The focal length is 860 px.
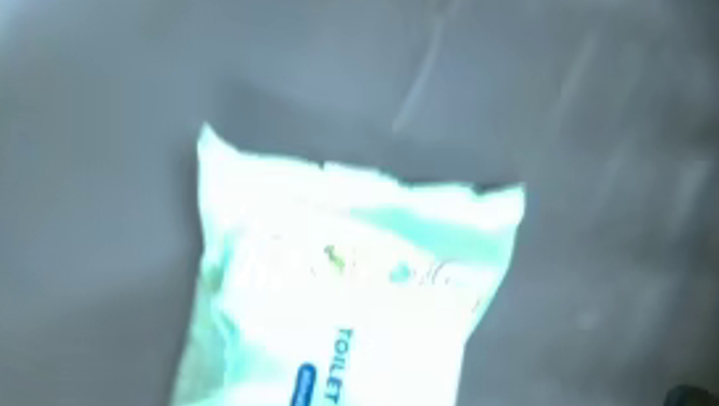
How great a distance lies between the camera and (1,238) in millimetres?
233

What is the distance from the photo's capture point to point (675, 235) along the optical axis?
240 millimetres

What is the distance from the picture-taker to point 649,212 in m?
0.24

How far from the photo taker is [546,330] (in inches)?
9.42

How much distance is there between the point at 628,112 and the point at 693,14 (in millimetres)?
31

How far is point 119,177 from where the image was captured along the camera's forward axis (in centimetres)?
23.6

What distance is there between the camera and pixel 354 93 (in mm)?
241

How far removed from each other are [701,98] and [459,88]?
0.205ft

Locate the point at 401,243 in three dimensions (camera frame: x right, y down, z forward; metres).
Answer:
(0.010, 0.011, 0.236)

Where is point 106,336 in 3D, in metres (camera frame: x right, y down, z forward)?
(-0.070, 0.037, 0.233)

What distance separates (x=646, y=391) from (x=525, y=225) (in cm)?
5.1

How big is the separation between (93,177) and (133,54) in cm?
3.7

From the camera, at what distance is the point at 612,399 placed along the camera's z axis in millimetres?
238

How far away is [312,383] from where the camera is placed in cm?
23.0

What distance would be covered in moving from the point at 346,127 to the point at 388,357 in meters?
0.06

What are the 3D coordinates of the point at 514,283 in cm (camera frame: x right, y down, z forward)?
(4.0, 2.1, 24.0)

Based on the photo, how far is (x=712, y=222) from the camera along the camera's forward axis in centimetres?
23.9

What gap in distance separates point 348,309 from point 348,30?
7.7 centimetres
